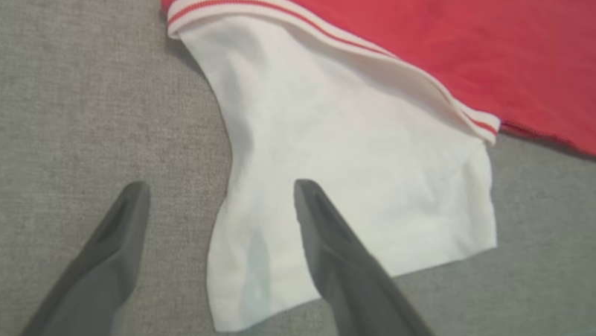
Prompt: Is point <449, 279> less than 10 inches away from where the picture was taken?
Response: Yes

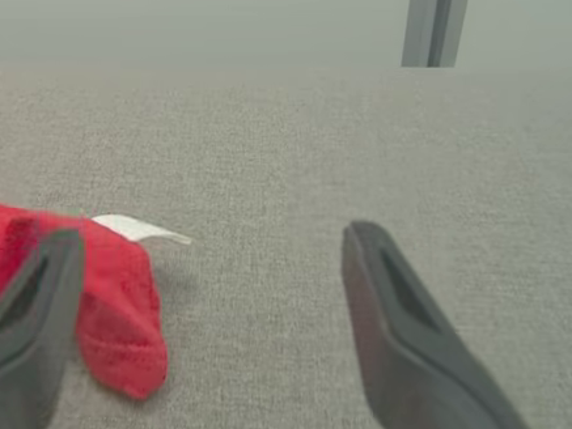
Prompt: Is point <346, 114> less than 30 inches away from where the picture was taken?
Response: Yes

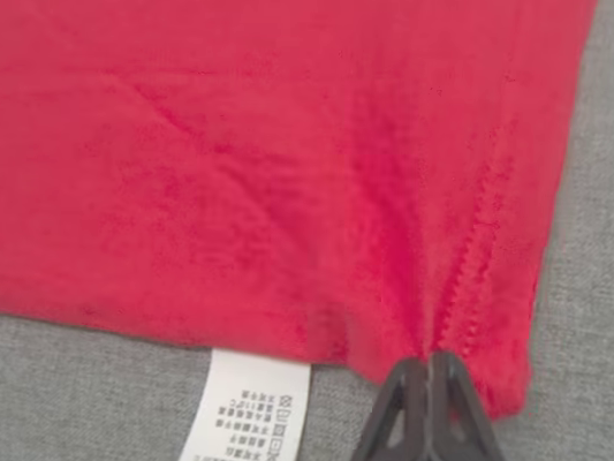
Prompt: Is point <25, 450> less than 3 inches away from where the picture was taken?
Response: No

